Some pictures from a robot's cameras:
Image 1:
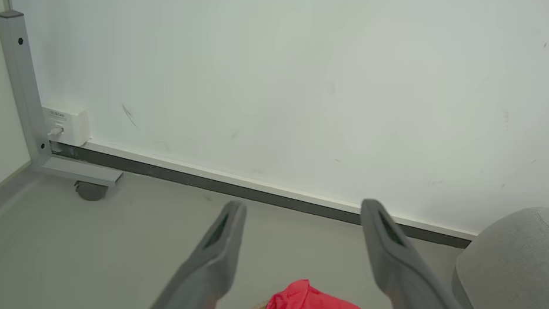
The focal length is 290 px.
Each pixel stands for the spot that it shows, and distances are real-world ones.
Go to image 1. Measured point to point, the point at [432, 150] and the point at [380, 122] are 16.8 centimetres apart.
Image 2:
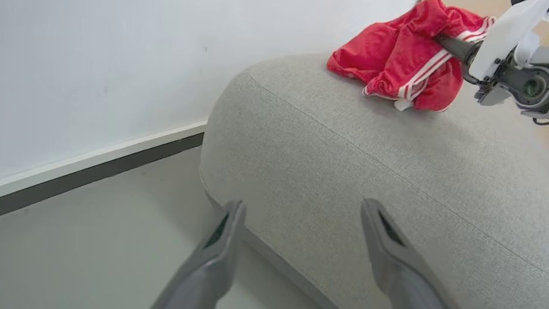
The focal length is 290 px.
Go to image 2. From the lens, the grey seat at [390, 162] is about 34.3 centimetres away.
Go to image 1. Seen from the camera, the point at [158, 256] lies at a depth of 63.0 centimetres.
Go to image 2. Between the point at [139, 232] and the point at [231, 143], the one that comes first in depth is the point at [231, 143].
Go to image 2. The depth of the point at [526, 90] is 29.2 centimetres.
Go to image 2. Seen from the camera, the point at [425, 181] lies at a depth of 32.7 centimetres.
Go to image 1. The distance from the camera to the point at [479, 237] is 60.0 centimetres.
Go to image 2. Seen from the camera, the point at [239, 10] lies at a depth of 67.6 centimetres.
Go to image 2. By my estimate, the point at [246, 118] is 42.7 centimetres from the camera.
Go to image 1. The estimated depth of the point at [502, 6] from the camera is 56.6 centimetres.
